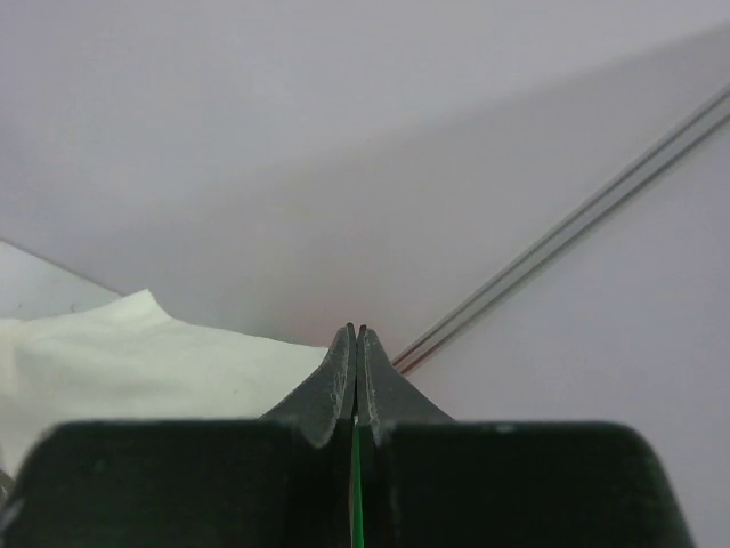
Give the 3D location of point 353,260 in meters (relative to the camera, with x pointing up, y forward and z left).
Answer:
(0.022, 0.685, 0.015)

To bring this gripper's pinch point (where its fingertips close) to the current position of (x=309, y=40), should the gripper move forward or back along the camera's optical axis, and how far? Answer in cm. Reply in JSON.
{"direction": "forward", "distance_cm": 33.7}

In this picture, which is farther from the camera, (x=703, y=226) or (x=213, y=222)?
(x=213, y=222)

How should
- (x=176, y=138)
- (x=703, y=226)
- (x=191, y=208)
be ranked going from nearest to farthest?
(x=703, y=226) < (x=176, y=138) < (x=191, y=208)

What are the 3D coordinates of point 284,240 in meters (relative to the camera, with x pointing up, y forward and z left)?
(0.052, 0.668, 0.117)

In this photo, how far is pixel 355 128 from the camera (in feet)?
1.802

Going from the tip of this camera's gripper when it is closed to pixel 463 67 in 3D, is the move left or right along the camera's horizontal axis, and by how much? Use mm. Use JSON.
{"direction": "right", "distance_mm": 113}

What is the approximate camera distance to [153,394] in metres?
0.240

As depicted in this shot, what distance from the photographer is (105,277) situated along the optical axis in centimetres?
73.3

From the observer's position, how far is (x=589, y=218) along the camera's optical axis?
560mm

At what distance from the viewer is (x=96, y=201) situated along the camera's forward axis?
641mm

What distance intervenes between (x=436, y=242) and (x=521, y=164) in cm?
16.0

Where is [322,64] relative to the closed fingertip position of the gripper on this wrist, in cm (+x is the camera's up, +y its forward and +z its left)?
(25.9, 35.4, 4.4)

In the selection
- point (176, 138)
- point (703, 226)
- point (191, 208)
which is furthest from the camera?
point (191, 208)

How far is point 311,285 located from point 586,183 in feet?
1.388

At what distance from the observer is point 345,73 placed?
507 mm

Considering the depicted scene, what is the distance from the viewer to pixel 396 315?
75.3 centimetres

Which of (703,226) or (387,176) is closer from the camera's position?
(703,226)

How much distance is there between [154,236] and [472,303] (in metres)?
0.502

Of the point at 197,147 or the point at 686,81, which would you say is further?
the point at 197,147

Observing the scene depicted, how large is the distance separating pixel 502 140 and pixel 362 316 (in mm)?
363

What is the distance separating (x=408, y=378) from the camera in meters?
0.774

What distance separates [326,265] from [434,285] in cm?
17.2

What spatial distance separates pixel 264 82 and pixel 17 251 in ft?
1.680

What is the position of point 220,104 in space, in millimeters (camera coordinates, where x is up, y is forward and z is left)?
(209, 545, 175)

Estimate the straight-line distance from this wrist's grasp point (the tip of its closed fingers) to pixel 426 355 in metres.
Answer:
0.632

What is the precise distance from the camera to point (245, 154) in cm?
58.5
